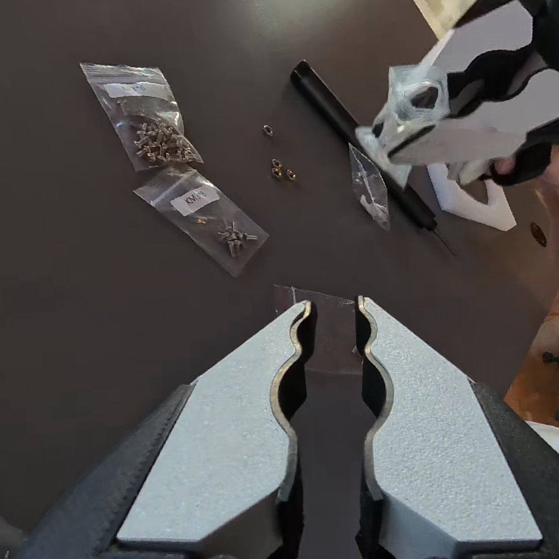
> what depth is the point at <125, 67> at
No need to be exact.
0.26 m
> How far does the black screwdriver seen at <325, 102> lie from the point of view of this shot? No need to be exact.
0.34 m
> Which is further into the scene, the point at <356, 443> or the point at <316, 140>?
the point at <316, 140>
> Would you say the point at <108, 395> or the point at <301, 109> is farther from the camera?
the point at <301, 109>
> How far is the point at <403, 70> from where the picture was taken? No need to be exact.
0.19 m
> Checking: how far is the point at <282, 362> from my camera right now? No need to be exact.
0.10 m
